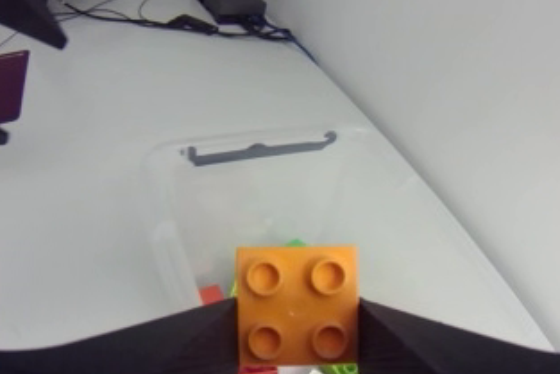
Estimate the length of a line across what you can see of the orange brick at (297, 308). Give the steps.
True span ≈ 3.0 cm
Opposite edges: (297, 247), (297, 364)
Span in pixels = 364 − 247 = 117 px
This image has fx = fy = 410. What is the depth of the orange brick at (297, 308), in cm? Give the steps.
Distance from the camera = focal length × true span / span in pixels = 410 × 3.0 / 117 = 10.5 cm
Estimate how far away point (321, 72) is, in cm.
77.9
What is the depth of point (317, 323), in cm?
9.9
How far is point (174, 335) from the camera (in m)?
0.07
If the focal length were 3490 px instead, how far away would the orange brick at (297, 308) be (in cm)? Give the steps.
Distance from the camera = focal length × true span / span in pixels = 3490 × 3.0 / 117 = 89.5 cm
